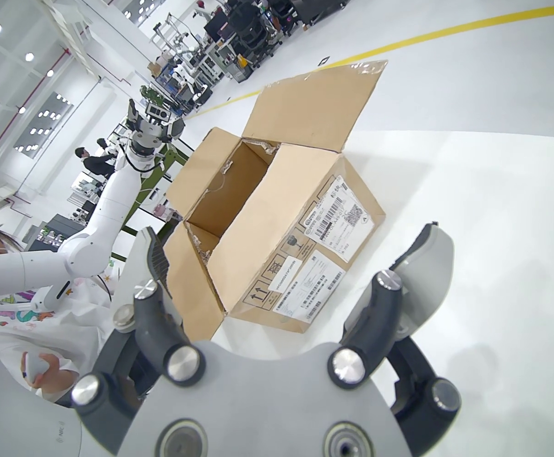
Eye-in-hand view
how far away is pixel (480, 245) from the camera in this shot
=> Approx. 25 centimetres.
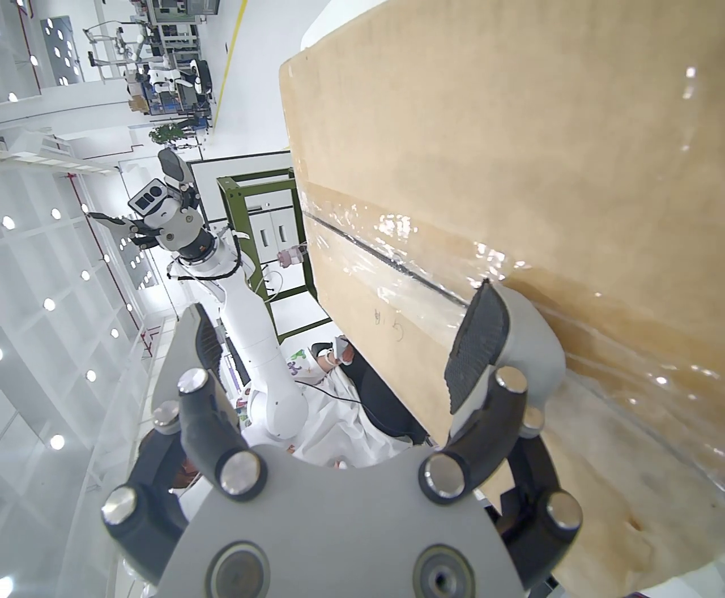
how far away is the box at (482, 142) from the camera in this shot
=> Approx. 9 centimetres.
